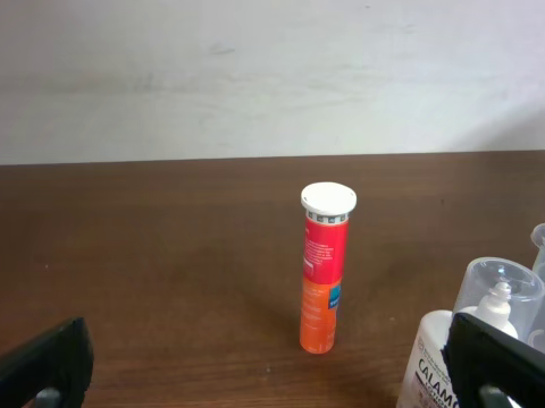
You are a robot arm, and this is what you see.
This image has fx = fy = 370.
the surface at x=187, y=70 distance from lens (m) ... 0.567
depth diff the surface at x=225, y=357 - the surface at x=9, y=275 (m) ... -0.088
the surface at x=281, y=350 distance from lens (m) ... 0.297
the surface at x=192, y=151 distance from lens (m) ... 0.631
